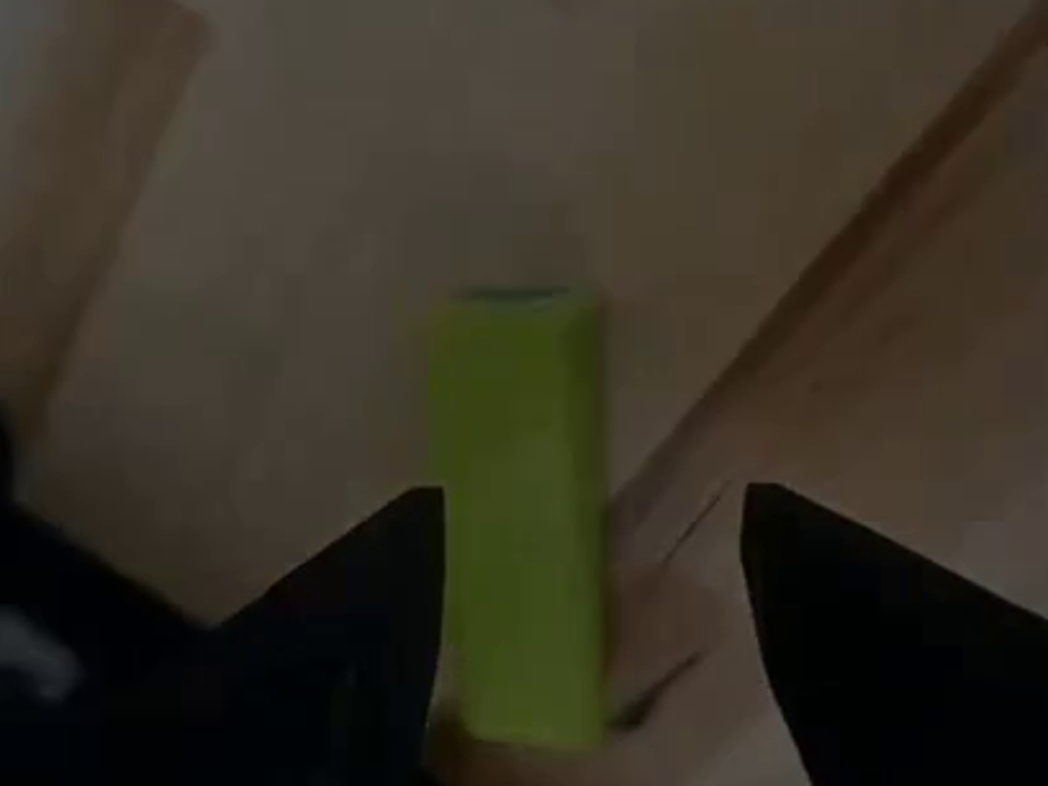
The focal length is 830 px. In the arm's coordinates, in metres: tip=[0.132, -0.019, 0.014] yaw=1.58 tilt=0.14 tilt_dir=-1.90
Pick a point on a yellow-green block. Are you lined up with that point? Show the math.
Yellow-green block: pixel (517, 509)
Where the gripper would land: (600, 460)
Gap right in the picture ~ -0.012 m
Gap up in the picture ~ -0.007 m
Picture right, in the arm's axes = (cos(yaw), sin(yaw)) = (cos(1.58), sin(1.58)) = (-0.009, 1.000)
Picture up, in the arm's axes = (-sin(yaw), cos(yaw)) = (-1.000, -0.009)
Move = gap right * picture right + gap up * picture up = -0.012 * (-0.009, 1.000) + (-0.007) * (-1.000, -0.009) = (0.007, -0.012) m
Goal = tip + move = (0.132, -0.019) + (0.007, -0.012) = (0.139, -0.031) m
Distance to move = sqrt(0.007**2 + (-0.012)**2) = 0.014 m
Lined up (within 0.02 m)? 0.014 < 0.02, so yes
